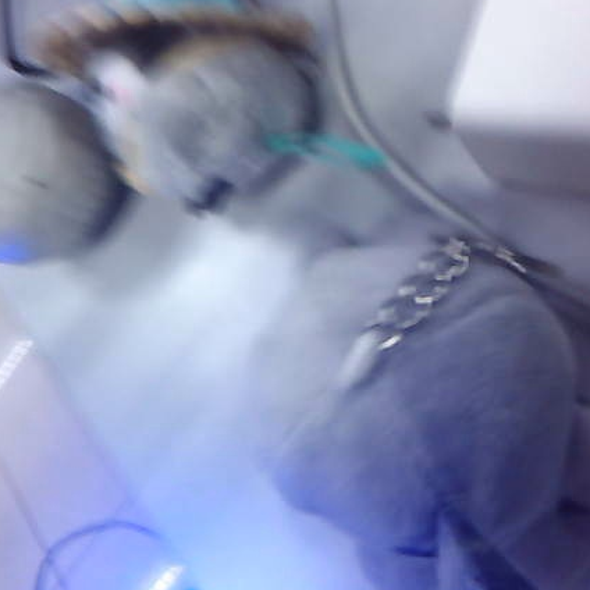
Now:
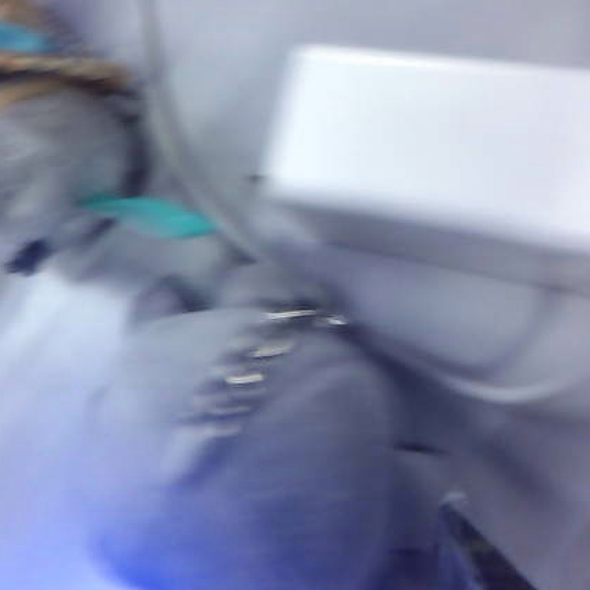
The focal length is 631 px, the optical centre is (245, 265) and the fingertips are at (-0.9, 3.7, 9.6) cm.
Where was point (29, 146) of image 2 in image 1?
[230, 91]
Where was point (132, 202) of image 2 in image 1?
[312, 143]
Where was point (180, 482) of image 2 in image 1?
[351, 391]
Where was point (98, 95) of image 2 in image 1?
[285, 56]
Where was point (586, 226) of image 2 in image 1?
out of view
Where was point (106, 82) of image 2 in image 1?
[294, 41]
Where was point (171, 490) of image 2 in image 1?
[343, 398]
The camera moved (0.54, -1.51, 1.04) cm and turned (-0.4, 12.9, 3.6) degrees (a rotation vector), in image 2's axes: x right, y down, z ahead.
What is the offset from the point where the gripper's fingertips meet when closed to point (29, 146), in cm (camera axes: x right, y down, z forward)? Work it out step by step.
In image 1: (230, 91)
Lens distortion: small
Without the rotation = (230, 91) rotated by (0.4, -12.9, -3.6) degrees = (73, 86)
Disparity in y = 86 - 146 = -60 px
Pixels from centre = 86 - 265 = -179 px
Depth = (focal length × move down - pixels from centre × move ahead) / disparity = (631 × (-1.51) - (-179) × 1.04) / (-60) = (-952.81 - (-186.16)) / (-60) = -766.65 / (-60) = 12.8 cm
Right of the camera = (x - centre x) × depth / focal length = (29 - 245) × 12.8 / 631 = -4.4 cm
Down from the camera = (y - centre y) × depth / focal length = (146 - 265) × 12.8 / 631 = -2.4 cm
Offset = (right, down, depth) - fingertips = (-4.4, -2.4, 12.8) - (-0.9, 3.7, 9.6) = (-3.5, -6.1, 3.2) cm
Between the fingers? no
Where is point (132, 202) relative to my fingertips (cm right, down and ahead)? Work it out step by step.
In image 1: (312, 143)
Lens distortion: small
Without the rotation = (312, 143) rotated by (0.4, -12.9, -3.6) degrees = (161, 139)
Disparity in y = 139 - 202 = -63 px
Pixels from centre = 139 - 265 = -126 px
Depth = (focal length × move down - pixels from centre × move ahead) / disparity = (631 × (-1.51) - (-126) × 1.04) / (-63) = (-952.81 - (-131.04)) / (-63) = -821.77 / (-63) = 13.0 cm
Right of the camera = (x - centre x) × depth / focal length = (132 - 245) × 13.0 / 631 = -2.3 cm
Down from the camera = (y - centre y) × depth / focal length = (202 - 265) × 13.0 / 631 = -1.3 cm
Offset = (right, down, depth) - fingertips = (-2.3, -1.3, 13.0) - (-0.9, 3.7, 9.6) = (-1.4, -5.0, 3.4) cm
Between the fingers? no
